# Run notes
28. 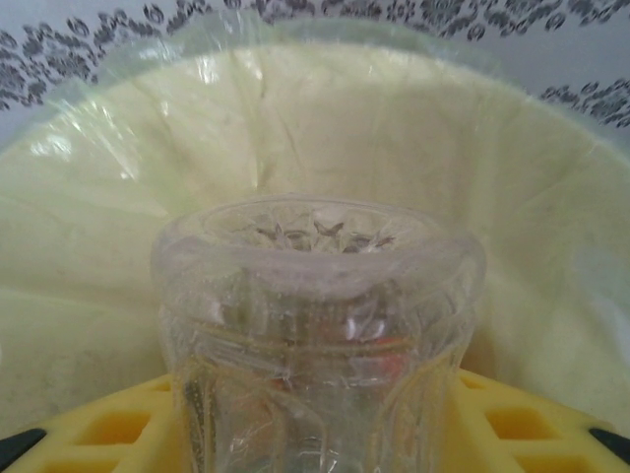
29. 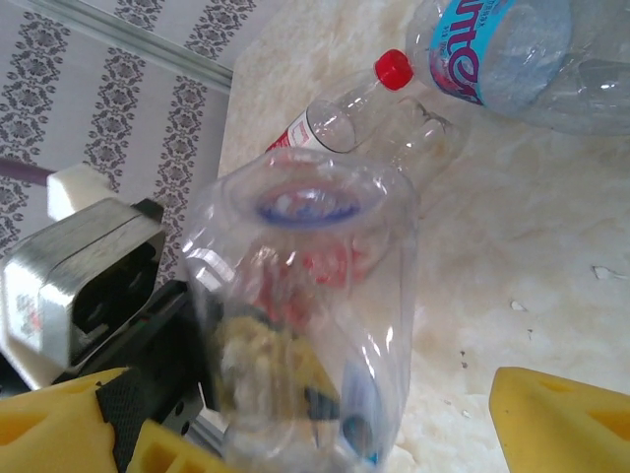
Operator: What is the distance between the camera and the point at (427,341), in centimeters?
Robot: 29.5
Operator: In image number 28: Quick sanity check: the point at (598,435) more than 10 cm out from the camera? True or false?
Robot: false
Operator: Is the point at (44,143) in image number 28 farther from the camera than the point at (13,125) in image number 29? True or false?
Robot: false
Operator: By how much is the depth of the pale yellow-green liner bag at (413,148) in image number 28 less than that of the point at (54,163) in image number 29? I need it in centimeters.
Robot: 51.7
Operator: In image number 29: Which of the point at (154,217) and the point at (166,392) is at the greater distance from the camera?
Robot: point at (166,392)
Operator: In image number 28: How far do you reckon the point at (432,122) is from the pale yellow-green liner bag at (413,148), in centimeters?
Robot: 1.8
